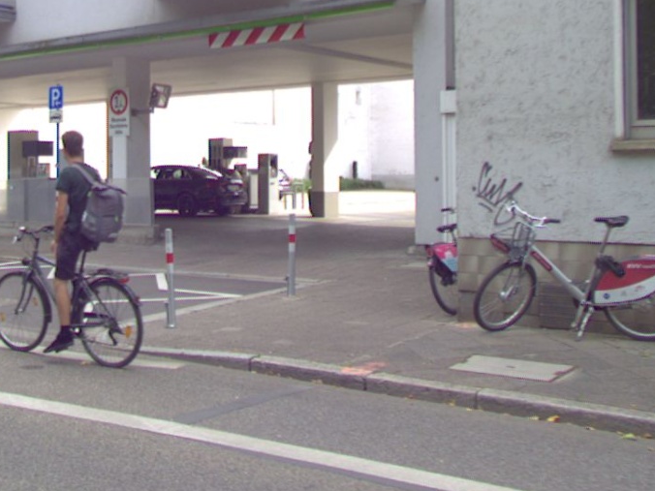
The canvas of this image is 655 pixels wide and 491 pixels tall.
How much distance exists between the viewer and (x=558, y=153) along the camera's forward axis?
8.93 m

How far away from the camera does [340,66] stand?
22396mm

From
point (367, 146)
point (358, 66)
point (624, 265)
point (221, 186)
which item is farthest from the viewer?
point (367, 146)

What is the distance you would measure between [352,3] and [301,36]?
4.33 ft

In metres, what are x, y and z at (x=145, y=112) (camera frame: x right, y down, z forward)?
(-3.74, -2.66, 19.62)

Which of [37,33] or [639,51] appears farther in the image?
[37,33]

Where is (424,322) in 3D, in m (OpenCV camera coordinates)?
(0.87, 0.70, 9.51)

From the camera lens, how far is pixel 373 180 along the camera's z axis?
6221 centimetres

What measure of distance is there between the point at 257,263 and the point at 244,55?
6159 mm

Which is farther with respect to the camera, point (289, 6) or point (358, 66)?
point (358, 66)

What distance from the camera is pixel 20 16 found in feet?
64.7

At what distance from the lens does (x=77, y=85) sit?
82.3 ft

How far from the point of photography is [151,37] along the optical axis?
56.7 feet

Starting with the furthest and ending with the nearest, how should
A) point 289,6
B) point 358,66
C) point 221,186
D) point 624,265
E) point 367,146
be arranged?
1. point 367,146
2. point 221,186
3. point 358,66
4. point 289,6
5. point 624,265

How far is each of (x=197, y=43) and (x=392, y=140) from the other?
4426cm

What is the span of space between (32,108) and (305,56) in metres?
15.4

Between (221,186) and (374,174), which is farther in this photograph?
(374,174)

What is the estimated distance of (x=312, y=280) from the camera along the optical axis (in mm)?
13324

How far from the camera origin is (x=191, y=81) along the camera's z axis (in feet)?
82.1

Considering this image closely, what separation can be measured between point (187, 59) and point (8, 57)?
3.83 m

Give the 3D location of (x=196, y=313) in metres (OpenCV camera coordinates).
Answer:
(-1.42, 0.71, 10.47)

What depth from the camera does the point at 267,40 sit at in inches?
642

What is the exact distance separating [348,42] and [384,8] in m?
3.23
